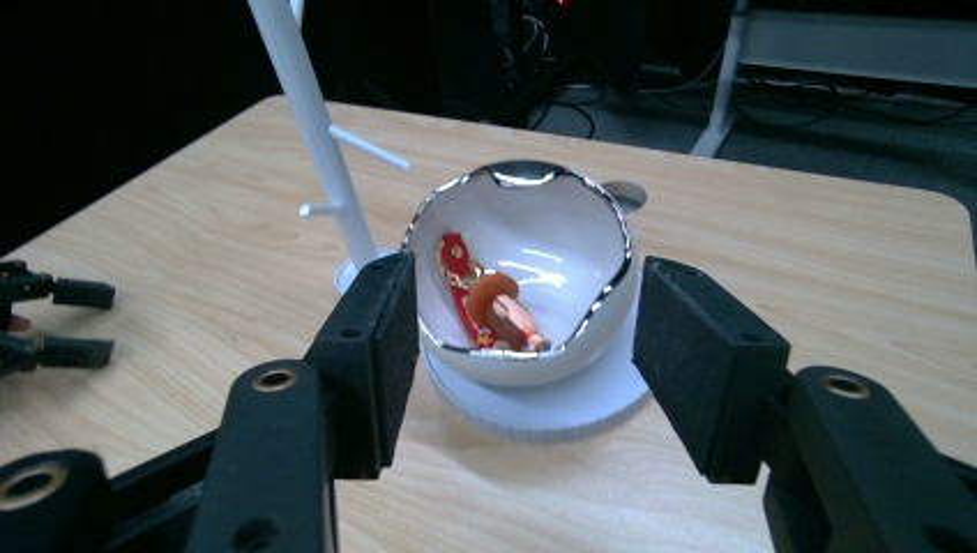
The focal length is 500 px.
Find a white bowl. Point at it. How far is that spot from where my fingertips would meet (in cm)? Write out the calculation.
Where the fingertips would meet: pixel (527, 305), depth ≈ 11.2 cm
White bowl: pixel (538, 220), depth ≈ 34.1 cm
Forward = object depth - fingertip depth = 34.1 - 11.2 = 22.9 cm
Right of the fingertips ≈ 2.5 cm
Down from the fingertips ≈ -4.5 cm
Distance = sqrt(forward^2 + right^2 + down^2) = sqrt(22.9^2 + 2.5^2 + (-4.5)^2) = 23.5 cm
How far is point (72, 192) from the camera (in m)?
0.904
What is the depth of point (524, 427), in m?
0.284
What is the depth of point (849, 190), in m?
0.414
